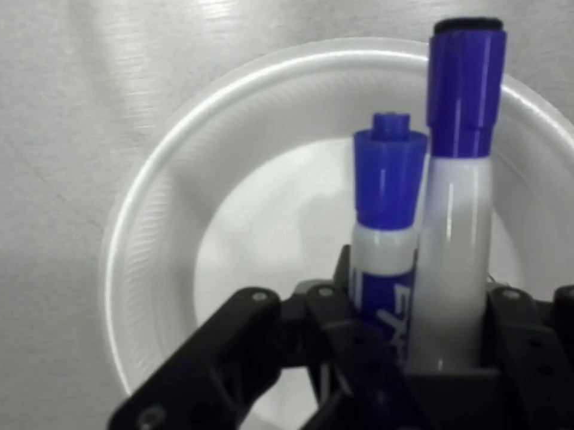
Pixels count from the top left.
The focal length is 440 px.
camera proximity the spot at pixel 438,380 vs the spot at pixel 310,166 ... the spot at pixel 438,380
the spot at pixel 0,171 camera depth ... 8.6 inches
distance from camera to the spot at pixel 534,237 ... 7.4 inches
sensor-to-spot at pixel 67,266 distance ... 8.8 inches
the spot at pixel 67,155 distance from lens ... 8.4 inches
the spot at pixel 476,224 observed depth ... 4.5 inches
